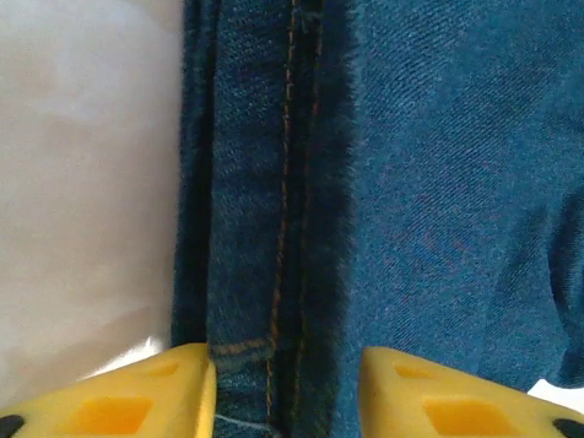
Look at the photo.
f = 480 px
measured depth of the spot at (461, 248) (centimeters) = 14.8
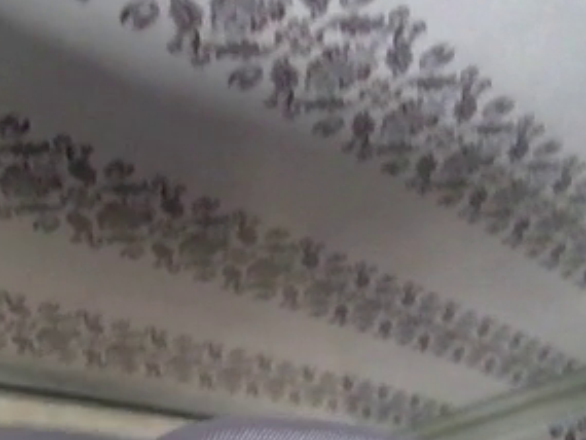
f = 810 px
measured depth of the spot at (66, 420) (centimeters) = 57.3
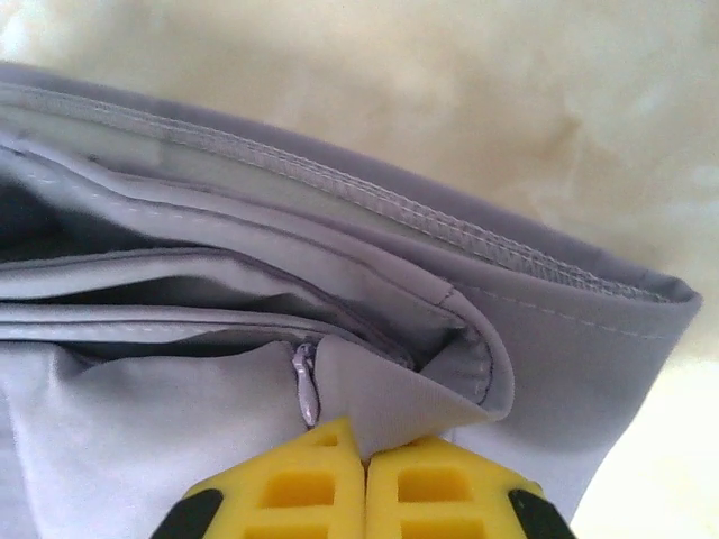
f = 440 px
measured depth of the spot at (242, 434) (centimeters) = 9.5
